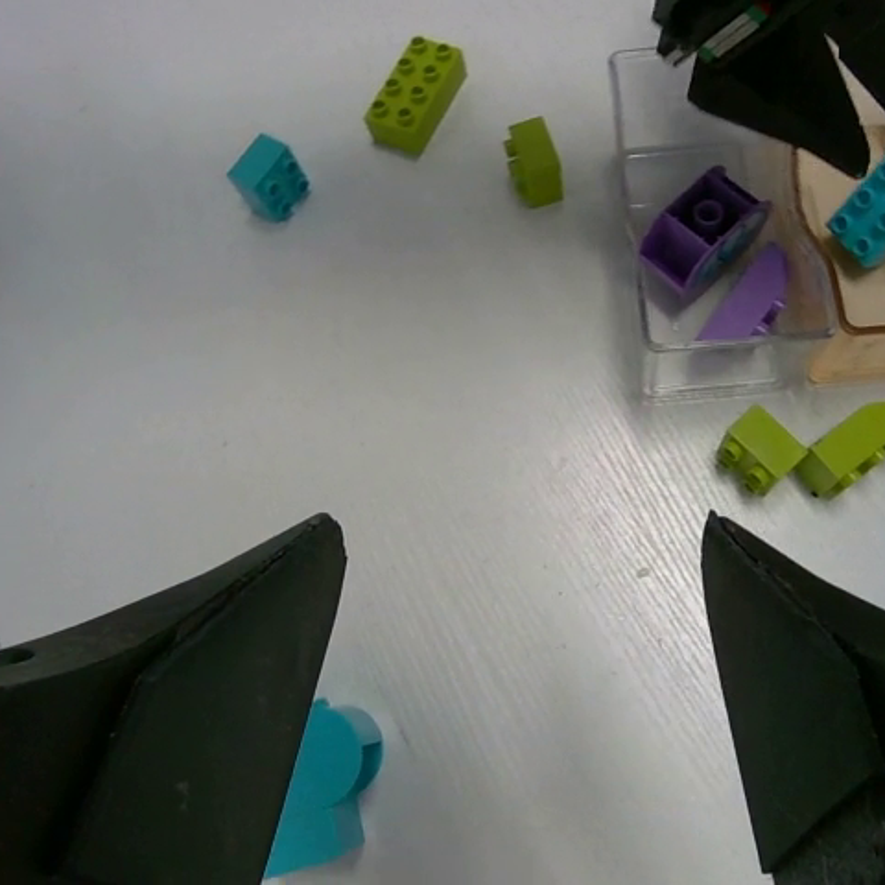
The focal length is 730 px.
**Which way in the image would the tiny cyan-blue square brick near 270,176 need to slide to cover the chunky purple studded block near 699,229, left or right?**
Right

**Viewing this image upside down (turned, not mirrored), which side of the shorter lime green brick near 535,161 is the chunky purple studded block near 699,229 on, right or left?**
Left

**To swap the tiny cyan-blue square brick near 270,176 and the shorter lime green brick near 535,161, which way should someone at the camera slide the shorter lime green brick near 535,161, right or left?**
Left

